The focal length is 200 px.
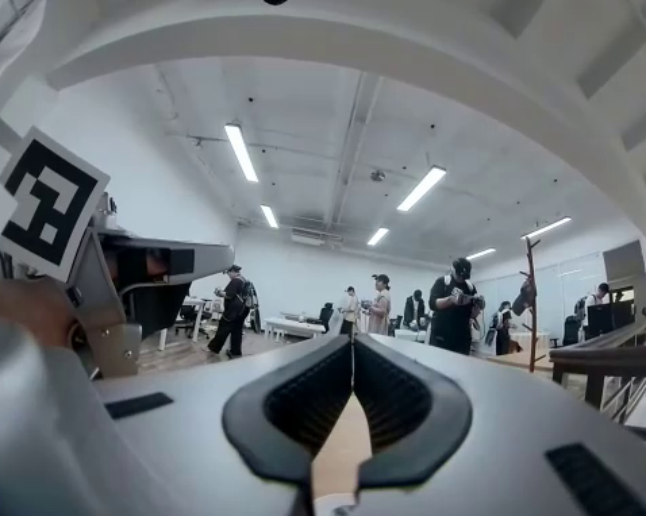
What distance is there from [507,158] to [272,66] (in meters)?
3.927

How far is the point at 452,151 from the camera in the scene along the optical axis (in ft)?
8.860

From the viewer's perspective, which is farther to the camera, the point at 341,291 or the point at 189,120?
the point at 341,291

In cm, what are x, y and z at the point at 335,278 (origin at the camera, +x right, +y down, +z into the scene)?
(38.7, 64.9, 627.9)

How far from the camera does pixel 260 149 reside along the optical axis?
3.428 metres

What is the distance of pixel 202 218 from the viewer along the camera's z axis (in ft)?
15.034

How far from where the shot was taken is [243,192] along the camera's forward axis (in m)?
5.102

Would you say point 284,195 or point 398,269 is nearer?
point 284,195

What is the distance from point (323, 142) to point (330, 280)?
4137 millimetres

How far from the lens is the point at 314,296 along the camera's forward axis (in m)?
6.228

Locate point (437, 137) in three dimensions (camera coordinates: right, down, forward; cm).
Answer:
(172.5, -185.3, 250.7)

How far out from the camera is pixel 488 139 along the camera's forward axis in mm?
2222

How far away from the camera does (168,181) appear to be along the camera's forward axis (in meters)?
3.204

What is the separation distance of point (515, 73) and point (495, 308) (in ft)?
21.776

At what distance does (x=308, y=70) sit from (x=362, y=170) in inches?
84.38

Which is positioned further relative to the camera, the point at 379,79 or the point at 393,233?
the point at 393,233

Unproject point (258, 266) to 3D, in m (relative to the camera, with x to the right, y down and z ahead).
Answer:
(-2.005, 0.289, 6.367)

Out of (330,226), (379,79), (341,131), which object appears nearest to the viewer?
(379,79)

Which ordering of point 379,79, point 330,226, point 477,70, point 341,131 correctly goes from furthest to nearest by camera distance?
1. point 330,226
2. point 341,131
3. point 379,79
4. point 477,70

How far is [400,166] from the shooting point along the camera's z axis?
3.359m

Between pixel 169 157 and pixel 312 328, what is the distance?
12.657 ft

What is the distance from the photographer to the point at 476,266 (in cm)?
586.3

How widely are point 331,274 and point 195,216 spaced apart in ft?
13.169
